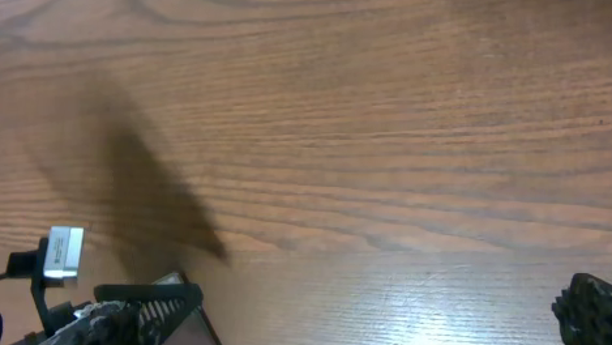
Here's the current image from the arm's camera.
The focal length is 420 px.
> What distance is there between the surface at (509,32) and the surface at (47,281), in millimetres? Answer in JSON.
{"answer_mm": 391}
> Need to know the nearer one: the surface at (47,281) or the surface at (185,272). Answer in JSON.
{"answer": "surface at (47,281)"}
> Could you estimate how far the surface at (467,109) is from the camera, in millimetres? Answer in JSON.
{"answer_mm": 304}
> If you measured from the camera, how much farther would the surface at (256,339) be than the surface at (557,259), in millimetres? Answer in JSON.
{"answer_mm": 102}
